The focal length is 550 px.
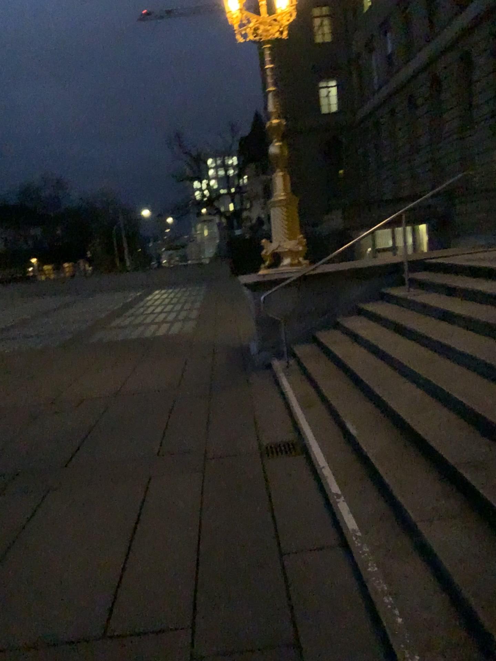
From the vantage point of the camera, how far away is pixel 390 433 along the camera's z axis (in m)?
3.54

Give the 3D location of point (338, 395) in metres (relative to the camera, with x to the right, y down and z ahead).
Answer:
(0.78, 0.61, 4.68)

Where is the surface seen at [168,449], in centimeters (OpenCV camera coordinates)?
(-63, 100, 437)

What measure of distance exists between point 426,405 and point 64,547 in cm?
236

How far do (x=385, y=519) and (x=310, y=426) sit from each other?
61.0 inches

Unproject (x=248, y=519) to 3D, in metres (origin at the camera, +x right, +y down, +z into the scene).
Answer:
(0.01, 1.14, 3.21)

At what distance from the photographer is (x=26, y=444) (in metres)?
4.72

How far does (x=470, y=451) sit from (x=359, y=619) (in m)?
1.07

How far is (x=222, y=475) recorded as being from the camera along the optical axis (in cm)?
383

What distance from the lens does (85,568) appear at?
286 centimetres

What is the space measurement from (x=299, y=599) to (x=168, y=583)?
0.65 meters

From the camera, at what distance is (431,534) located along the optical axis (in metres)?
2.44

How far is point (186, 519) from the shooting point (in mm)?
3268

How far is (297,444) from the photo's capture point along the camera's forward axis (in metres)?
4.27

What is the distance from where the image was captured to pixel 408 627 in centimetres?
207

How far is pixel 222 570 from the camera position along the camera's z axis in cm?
274
